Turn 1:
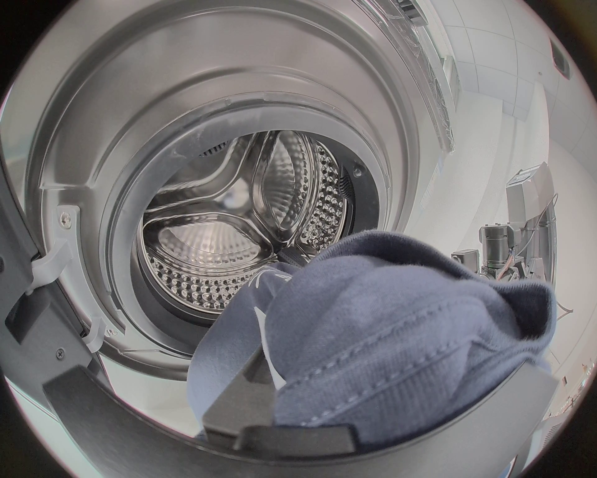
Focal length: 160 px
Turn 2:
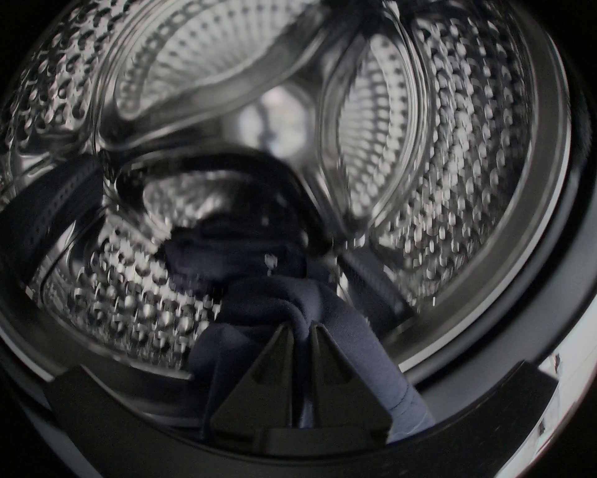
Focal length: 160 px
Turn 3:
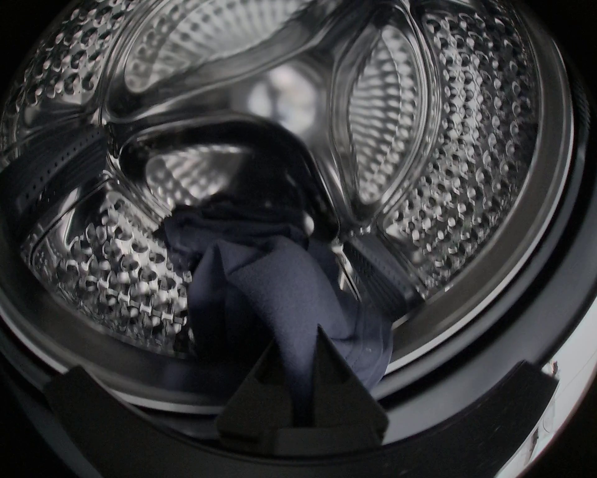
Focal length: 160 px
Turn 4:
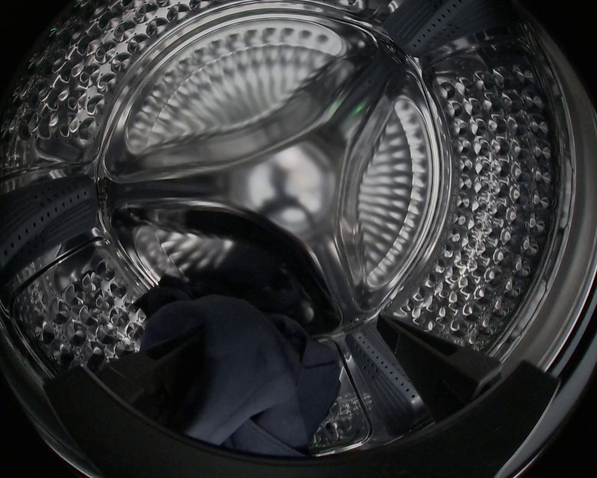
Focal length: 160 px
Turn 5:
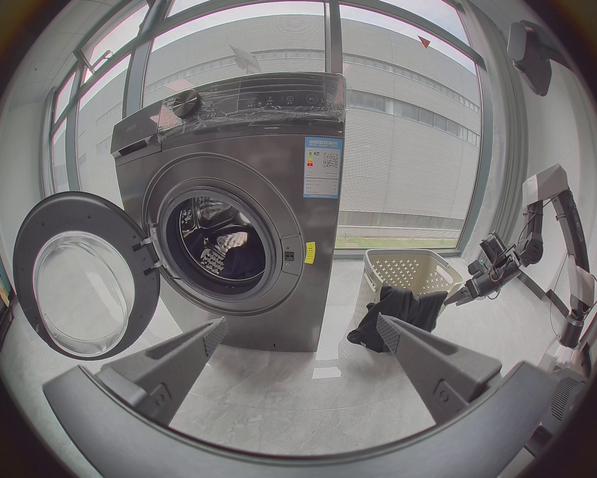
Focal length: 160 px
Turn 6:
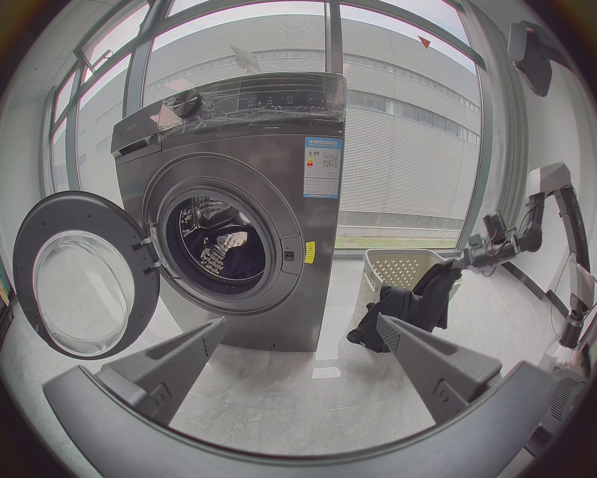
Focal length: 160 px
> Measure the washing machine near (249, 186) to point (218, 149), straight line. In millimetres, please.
94
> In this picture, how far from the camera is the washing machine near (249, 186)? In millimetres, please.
298
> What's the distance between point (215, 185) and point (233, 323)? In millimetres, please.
432
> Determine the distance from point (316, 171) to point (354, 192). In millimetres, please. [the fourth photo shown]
46
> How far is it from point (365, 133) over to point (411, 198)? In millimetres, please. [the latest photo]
611
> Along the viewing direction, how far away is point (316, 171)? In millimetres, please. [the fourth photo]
141
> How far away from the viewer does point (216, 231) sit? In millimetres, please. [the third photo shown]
231
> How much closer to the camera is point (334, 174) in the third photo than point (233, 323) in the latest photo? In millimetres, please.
269
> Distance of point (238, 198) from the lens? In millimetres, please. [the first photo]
364
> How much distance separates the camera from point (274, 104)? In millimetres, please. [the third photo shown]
138
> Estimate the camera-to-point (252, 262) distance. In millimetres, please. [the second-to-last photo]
537
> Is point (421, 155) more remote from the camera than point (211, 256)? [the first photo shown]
No.
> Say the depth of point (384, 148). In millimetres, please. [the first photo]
145
